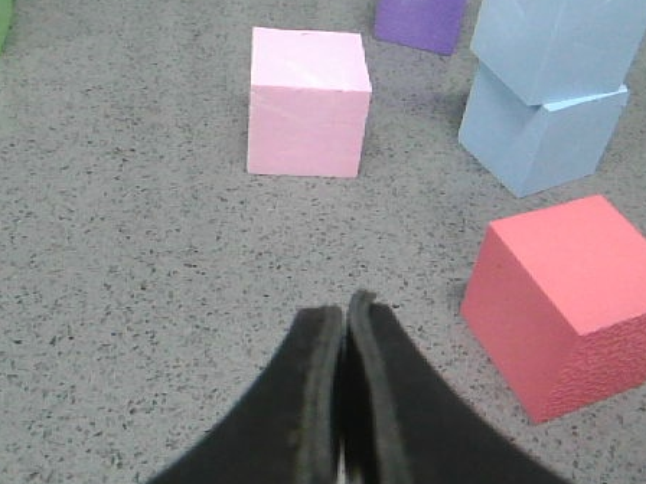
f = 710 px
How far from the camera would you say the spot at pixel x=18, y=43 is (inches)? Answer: 18.2 inches
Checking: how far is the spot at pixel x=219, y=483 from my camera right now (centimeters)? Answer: 7.0 centimeters
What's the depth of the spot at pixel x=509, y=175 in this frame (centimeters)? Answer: 39.6 centimeters
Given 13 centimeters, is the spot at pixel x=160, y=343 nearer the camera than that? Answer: No
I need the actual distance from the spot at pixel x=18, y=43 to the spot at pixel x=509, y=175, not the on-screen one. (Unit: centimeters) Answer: 32.6 centimeters
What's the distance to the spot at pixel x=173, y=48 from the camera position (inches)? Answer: 18.8 inches
